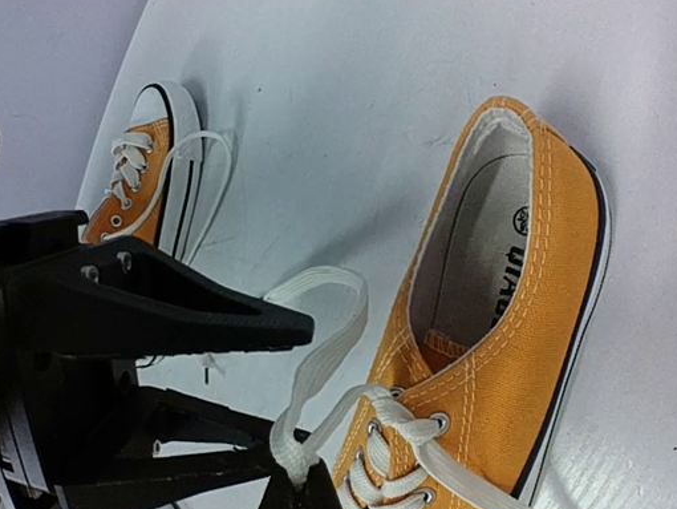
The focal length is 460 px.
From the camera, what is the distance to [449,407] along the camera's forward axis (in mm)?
141

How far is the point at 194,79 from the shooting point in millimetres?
386

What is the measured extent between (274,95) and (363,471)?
9.90 inches

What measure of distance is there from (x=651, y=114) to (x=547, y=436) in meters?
0.134

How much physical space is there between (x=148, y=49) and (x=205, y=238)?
0.300 m

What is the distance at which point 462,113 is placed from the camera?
212 millimetres

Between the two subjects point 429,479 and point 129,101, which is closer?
point 429,479

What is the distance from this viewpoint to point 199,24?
1.310ft

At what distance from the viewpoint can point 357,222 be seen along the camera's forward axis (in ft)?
0.808

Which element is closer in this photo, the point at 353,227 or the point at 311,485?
the point at 311,485

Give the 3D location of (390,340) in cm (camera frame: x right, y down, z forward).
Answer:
(1.8, 2.9, 15.0)

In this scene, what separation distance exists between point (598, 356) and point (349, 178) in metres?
0.158

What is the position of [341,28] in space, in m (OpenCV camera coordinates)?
(0.004, -0.146, 0.273)

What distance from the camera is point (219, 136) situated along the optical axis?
1.075 feet

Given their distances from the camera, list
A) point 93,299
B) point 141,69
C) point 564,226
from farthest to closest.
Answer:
point 141,69
point 564,226
point 93,299

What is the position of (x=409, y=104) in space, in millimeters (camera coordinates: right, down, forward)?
(39, -79, 233)

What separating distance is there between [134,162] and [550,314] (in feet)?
1.047

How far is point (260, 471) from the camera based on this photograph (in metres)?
0.126

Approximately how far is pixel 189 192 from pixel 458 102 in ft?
0.723

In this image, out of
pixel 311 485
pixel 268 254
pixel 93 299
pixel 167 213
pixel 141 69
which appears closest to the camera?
pixel 311 485

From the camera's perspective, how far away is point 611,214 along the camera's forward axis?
0.528 ft

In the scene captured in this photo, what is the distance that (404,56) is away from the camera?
0.238m

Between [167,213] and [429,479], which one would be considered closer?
[429,479]
